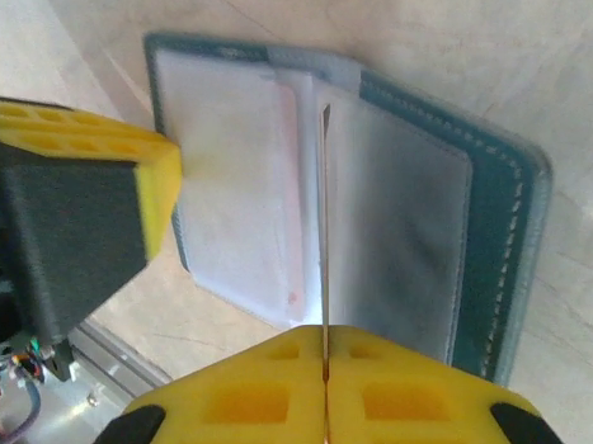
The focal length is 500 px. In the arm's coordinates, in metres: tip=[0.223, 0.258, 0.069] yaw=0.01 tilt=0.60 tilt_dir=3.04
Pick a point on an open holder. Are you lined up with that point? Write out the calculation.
Open holder: at (494, 227)
Spot straight below the gripper: (428, 239)
Gap right in the image ≈ 0.016 m
Gap up in the image ≈ 0.009 m
Image right, in the arm's axes = (cos(yaw), sin(yaw)) = (cos(0.01), sin(0.01)) = (1.000, 0.010)
Image up, in the arm's axes = (-sin(yaw), cos(yaw)) = (-0.010, 1.000)
Move = gap right × image right + gap up × image up = 0.016 × (1.000, 0.010) + 0.009 × (-0.010, 1.000) = (0.016, 0.009) m
Target = tip + move = (0.223, 0.258) + (0.016, 0.009) = (0.239, 0.267) m
Distance to move = √(0.016² + 0.009²) = 0.018 m
Lined up (within 0.02 m)? 0.018 < 0.02, so yes
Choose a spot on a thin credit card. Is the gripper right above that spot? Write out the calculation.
Thin credit card: at (325, 227)
Spot straight below the gripper: (428, 239)
Gap right in the image ≈ -0.032 m
Gap up in the image ≈ -0.007 m (measured parallel to the ground, though from here the point appears above the landing spot)
Image right, in the arm's axes = (cos(yaw), sin(yaw)) = (cos(0.01), sin(0.01)) = (1.000, 0.010)
Image up, in the arm's axes = (-sin(yaw), cos(yaw)) = (-0.010, 1.000)
Move = gap right × image right + gap up × image up = -0.032 × (1.000, 0.010) + (-0.007) × (-0.010, 1.000) = (-0.032, -0.007) m
Target = tip + move = (0.223, 0.258) + (-0.032, -0.007) = (0.191, 0.251) m
Distance to move = √((-0.032)² + (-0.007)²) = 0.033 m
Lined up (within 0.02 m)? 0.033 ≥ 0.02, so no
